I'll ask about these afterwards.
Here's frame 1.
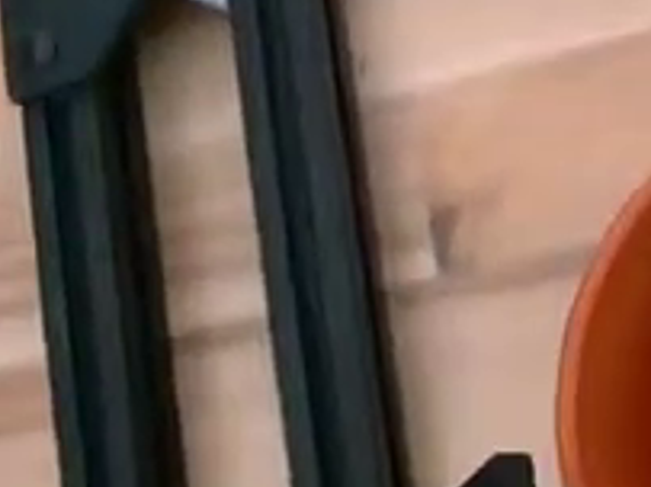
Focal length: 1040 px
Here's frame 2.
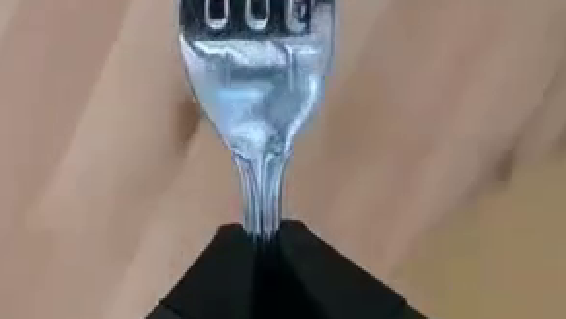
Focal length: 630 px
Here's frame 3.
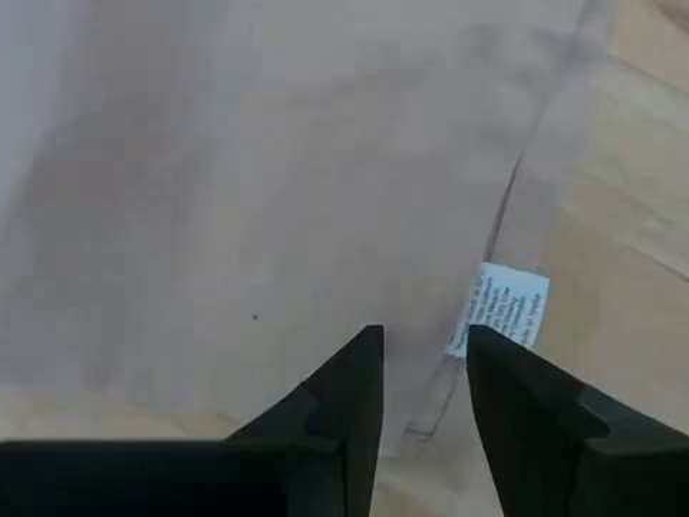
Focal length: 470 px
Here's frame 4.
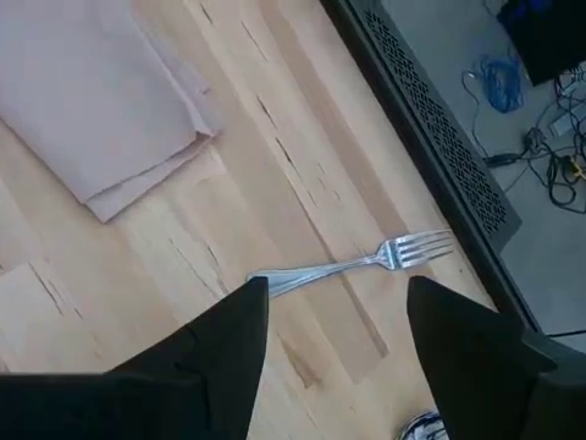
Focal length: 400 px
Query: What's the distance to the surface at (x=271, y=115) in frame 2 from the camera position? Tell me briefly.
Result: It's roughly 0.103 m from the lens.
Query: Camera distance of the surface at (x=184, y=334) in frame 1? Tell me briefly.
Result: Approximately 0.256 m.
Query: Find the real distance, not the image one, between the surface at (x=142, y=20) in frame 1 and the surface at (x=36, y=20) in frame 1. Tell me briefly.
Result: ~0.025 m
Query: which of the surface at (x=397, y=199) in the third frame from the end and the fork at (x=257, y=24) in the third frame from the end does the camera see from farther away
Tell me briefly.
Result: It's the surface at (x=397, y=199) in the third frame from the end.
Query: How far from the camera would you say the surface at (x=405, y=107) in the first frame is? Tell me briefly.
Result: 0.243 m, roughly.
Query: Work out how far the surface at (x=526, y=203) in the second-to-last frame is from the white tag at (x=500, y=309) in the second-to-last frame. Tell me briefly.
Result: My estimate is 0.029 m.
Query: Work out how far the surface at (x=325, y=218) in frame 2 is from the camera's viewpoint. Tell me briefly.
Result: The camera is 0.260 m from the surface at (x=325, y=218) in frame 2.
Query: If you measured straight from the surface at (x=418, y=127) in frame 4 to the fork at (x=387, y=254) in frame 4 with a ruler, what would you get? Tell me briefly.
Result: I get 0.133 m.
